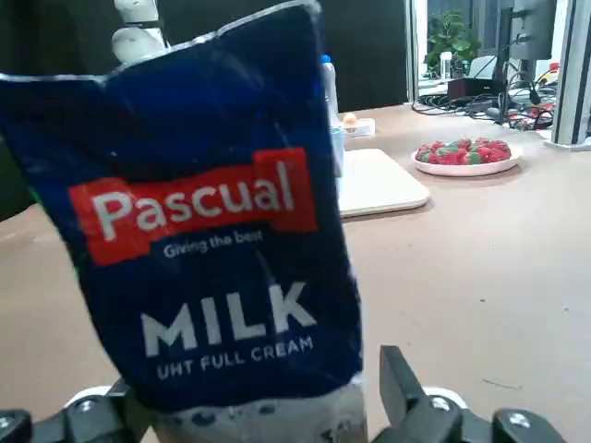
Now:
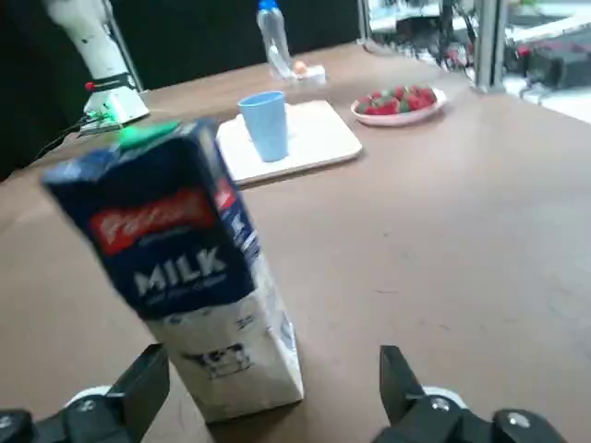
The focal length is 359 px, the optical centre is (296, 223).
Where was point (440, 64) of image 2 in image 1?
[501, 124]
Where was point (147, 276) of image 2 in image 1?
[164, 321]
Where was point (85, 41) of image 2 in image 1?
hidden
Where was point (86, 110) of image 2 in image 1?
hidden
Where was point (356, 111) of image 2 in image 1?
[418, 159]
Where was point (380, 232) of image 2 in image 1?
[473, 295]
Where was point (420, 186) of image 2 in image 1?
[514, 244]
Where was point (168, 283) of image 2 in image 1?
[202, 341]
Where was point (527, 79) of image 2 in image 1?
out of view
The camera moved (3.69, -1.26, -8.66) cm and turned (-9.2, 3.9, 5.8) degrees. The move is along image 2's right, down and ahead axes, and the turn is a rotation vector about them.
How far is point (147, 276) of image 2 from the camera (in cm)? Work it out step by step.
Same point in image 1: (164, 321)
Lens distortion: small
With the camera's turn undone = (164, 321) rotated by (9.2, -3.9, -5.8) degrees = (148, 277)
Parallax in x = 148 - 147 = 1 px, too small to triangulate
Depth by eye: about 17.5 cm
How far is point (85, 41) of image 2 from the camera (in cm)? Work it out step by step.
Same point in image 1: hidden, so can't triangulate
Depth by eye: about 101.2 cm
